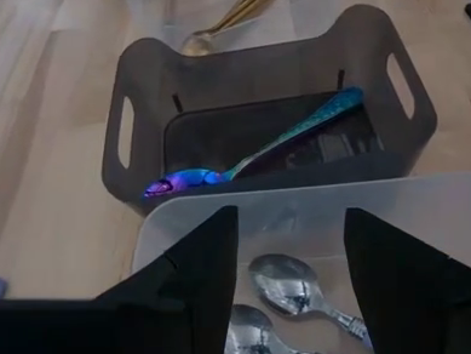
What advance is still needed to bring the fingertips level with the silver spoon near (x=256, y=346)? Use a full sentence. Depth-wise, along the approach, the silver spoon near (x=256, y=346) lies in front of the fingers by 8.8 cm.
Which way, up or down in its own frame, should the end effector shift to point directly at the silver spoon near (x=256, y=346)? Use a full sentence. In the end effector's frame, the vertical direction toward the silver spoon near (x=256, y=346) is down.
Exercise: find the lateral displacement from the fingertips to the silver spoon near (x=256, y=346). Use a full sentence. The sideways correction needed to align the end effector with the silver spoon near (x=256, y=346) is 1.5 cm left.
